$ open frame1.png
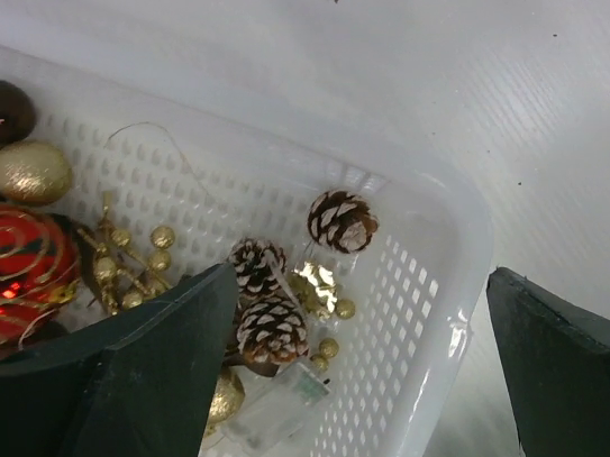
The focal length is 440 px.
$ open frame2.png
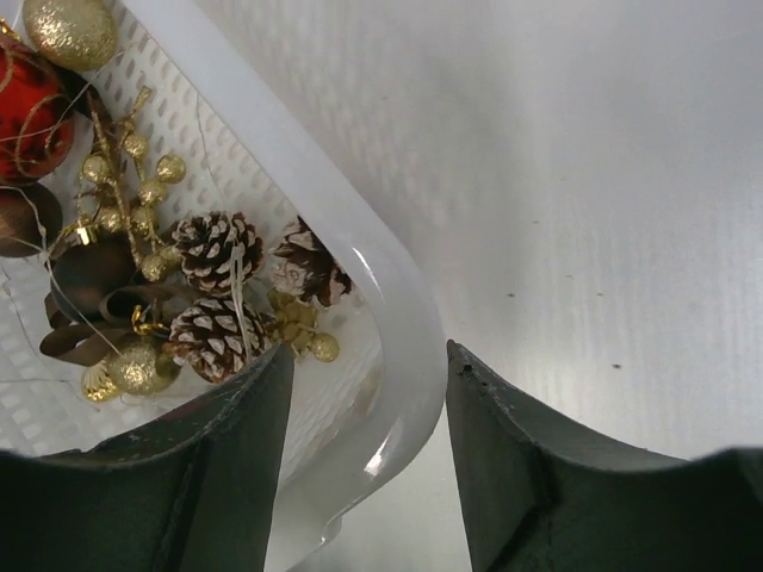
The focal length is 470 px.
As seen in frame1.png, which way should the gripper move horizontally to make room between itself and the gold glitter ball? right
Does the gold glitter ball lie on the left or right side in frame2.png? left
